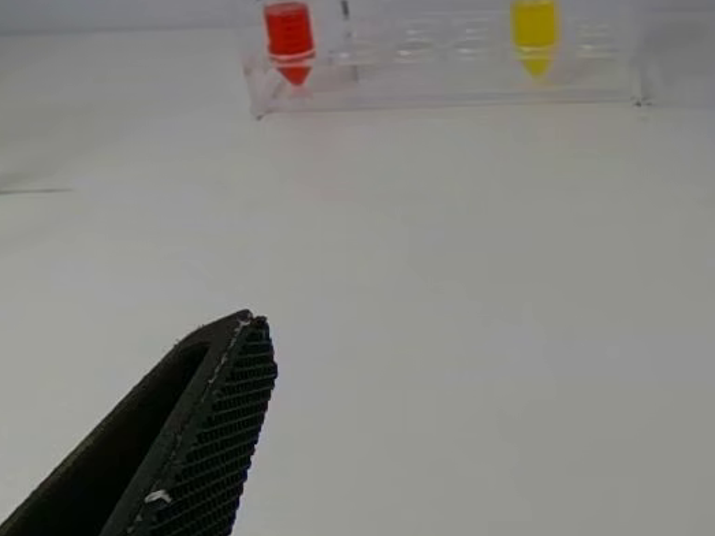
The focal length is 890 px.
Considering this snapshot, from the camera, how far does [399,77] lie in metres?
0.569

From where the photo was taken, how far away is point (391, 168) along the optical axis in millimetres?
493

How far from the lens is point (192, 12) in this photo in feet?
2.431

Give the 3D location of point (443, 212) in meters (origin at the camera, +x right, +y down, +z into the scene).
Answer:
(0.044, -0.027, 0.445)

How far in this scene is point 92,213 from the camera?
0.492 metres

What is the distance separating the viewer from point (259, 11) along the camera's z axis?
0.574m

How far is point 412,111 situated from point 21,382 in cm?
27.9

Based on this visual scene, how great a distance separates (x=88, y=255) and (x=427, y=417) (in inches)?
8.30

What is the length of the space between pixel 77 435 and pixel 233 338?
0.241 metres

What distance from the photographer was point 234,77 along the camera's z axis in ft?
2.096

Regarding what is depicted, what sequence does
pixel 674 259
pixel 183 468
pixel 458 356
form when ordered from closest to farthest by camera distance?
pixel 183 468
pixel 458 356
pixel 674 259

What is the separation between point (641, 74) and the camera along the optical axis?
1.740ft

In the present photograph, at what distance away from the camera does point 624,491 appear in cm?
27.2

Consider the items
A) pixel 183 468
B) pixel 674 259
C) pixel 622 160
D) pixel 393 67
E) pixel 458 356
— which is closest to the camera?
pixel 183 468

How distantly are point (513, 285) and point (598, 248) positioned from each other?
0.047 metres

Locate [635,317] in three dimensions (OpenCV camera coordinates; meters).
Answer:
(0.112, 0.019, 0.348)

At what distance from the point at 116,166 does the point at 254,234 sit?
12.7cm

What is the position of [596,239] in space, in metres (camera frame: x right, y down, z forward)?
(0.110, -0.014, 0.403)

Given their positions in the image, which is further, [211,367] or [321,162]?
[321,162]

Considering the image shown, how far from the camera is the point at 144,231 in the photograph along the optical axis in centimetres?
46.8

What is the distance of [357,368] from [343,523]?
7.9 centimetres

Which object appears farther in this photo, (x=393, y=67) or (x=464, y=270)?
(x=393, y=67)

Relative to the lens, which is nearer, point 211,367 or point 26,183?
point 211,367
